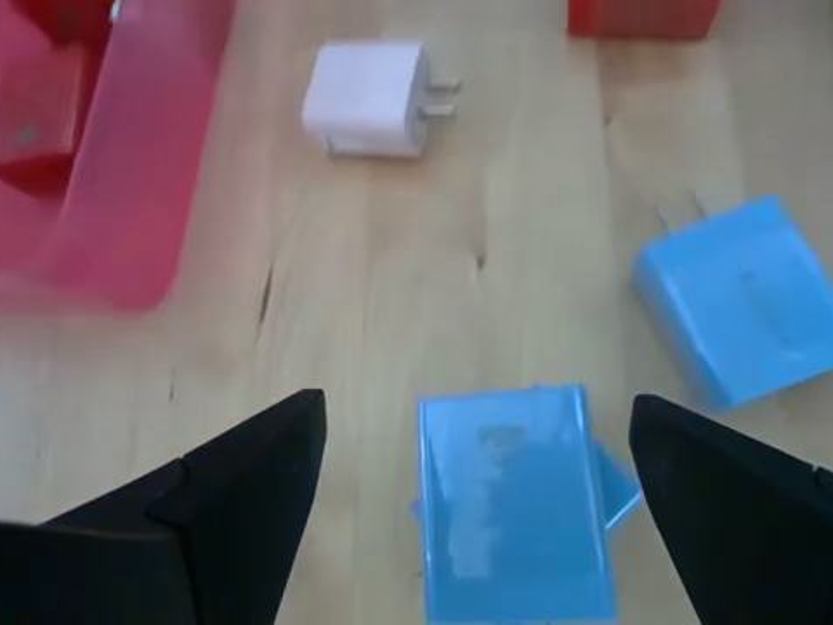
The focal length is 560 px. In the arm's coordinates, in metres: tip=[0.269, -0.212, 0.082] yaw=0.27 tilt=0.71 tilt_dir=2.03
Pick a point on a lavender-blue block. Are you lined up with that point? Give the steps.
Lavender-blue block: pixel (514, 504)
Going straight down, the gripper lands at: (486, 439)
Offset right in the picture: about 0.007 m
Offset up in the picture: about -0.016 m
Picture right, in the arm's axes = (cos(yaw), sin(yaw)) = (cos(0.27), sin(0.27)) = (0.964, 0.267)
Picture up, in the arm's axes = (-sin(yaw), cos(yaw)) = (-0.267, 0.964)
Move = offset right * picture right + offset up * picture up = 0.007 * (0.964, 0.267) + (-0.016) * (-0.267, 0.964) = (0.011, -0.014) m
Target = tip + move = (0.269, -0.212) + (0.011, -0.014) = (0.280, -0.226) m
Length of the move = sqrt(0.011^2 + (-0.014)^2) = 0.018 m
Lined up (within 0.02 m)? 0.018 < 0.02, so yes
